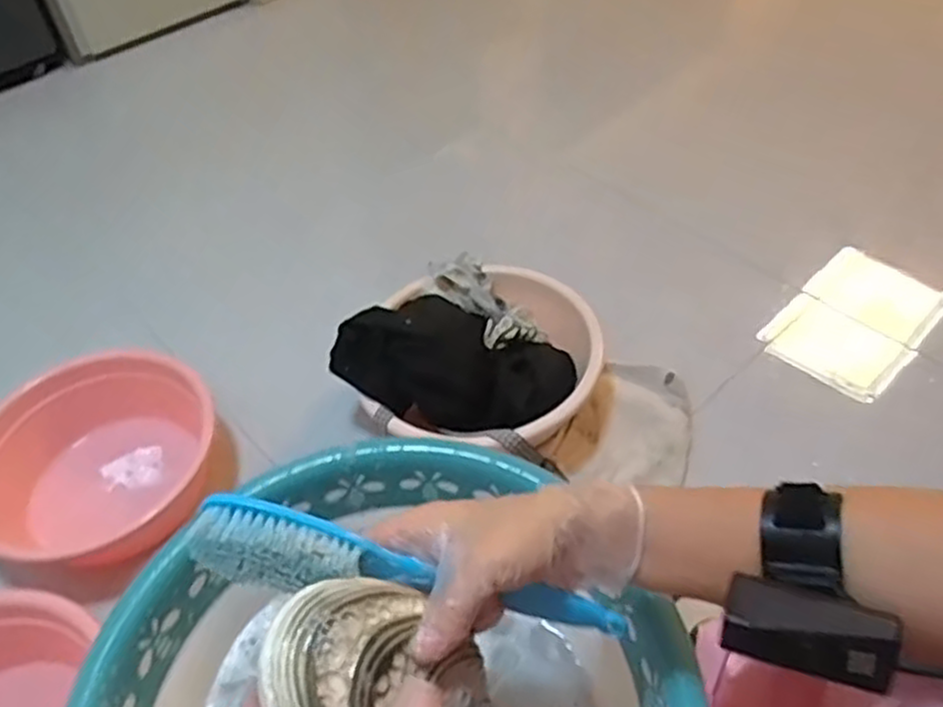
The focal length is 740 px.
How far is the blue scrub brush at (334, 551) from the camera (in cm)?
39.8
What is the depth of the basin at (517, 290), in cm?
98.1
